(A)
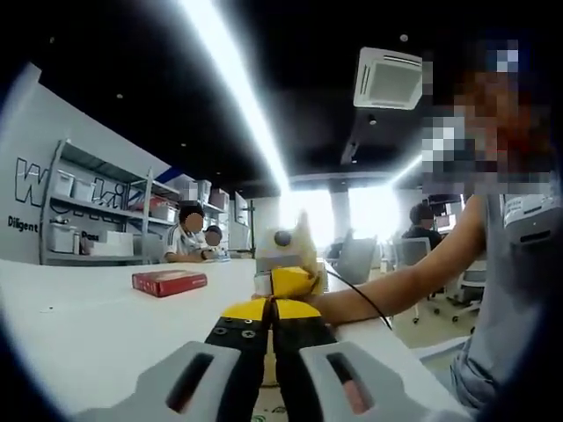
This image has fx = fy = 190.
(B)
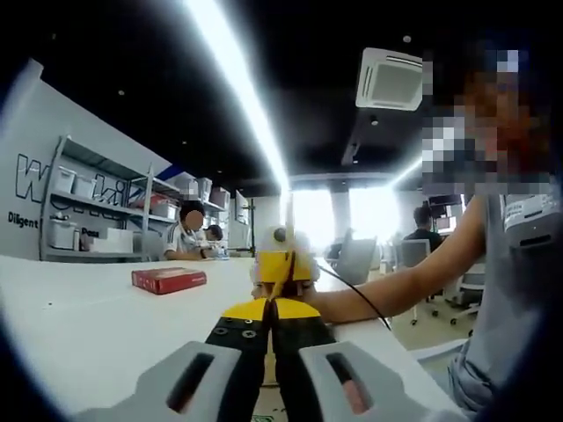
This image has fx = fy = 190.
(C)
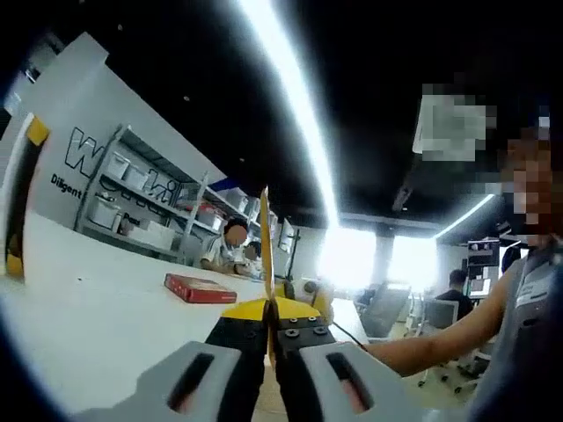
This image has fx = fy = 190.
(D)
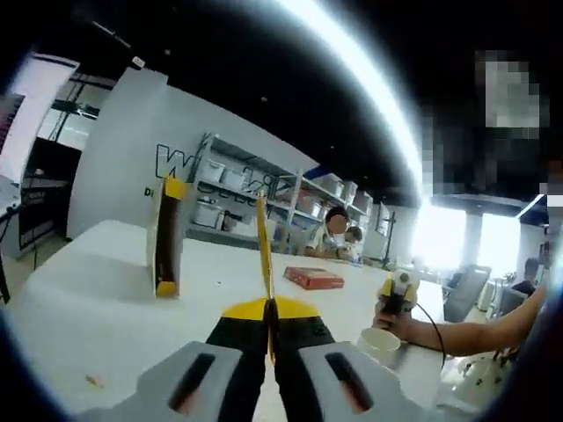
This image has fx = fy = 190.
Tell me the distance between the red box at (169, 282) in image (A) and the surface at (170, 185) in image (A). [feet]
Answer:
12.1 ft.
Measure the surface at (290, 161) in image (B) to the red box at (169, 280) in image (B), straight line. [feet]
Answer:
13.1 ft.
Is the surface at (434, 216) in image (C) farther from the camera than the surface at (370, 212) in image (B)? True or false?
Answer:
False.
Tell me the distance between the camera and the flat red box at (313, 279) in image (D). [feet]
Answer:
2.3 ft.
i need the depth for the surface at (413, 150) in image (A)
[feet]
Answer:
10.3 ft.
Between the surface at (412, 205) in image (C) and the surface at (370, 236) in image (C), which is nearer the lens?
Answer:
The surface at (412, 205) in image (C).
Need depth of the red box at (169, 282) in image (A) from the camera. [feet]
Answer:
1.5 ft.
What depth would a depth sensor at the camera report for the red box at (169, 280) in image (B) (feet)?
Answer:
1.5 ft.
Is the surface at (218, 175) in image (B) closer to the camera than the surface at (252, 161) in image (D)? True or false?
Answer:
False.
